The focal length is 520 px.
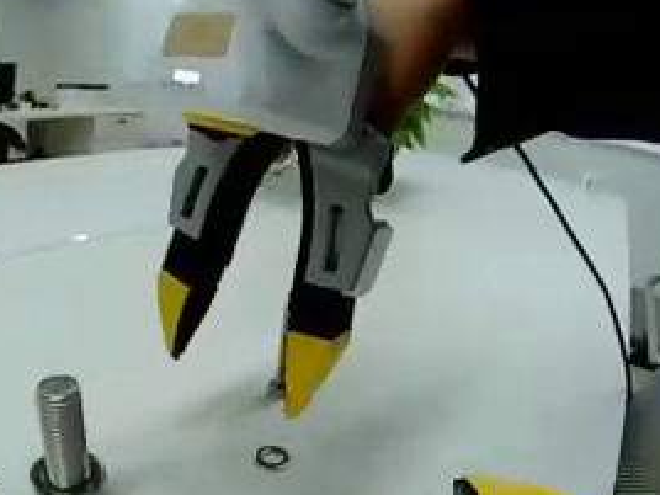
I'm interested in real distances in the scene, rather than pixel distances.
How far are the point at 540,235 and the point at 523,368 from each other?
563mm

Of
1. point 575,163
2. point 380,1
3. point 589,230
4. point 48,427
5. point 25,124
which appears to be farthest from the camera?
point 25,124

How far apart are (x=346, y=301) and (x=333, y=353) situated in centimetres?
2.5

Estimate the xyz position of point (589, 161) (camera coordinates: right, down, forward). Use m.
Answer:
(1.170, -0.372, 2.083)

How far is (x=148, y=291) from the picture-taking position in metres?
0.448

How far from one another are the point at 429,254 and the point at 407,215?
22.4 centimetres

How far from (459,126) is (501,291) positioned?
1912 mm

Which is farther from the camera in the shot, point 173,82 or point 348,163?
point 348,163

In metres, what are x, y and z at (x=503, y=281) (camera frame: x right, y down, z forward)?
(0.215, 0.040, 0.613)

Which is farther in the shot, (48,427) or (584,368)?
(584,368)

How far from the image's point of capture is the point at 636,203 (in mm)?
1991

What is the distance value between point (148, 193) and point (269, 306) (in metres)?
0.480

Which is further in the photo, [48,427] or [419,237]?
[419,237]

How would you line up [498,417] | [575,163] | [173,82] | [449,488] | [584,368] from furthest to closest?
1. [575,163]
2. [584,368]
3. [498,417]
4. [449,488]
5. [173,82]

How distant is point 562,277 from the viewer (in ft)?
2.198

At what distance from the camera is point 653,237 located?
196.6 centimetres

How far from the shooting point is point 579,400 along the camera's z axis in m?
0.365

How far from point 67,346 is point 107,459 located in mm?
129

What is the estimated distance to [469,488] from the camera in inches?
4.14

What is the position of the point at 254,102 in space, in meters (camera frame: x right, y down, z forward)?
(-0.021, -0.043, 0.148)

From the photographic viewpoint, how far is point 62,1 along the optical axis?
167.90 inches

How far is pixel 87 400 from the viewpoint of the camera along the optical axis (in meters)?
0.278

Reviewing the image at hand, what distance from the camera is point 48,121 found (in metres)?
2.415
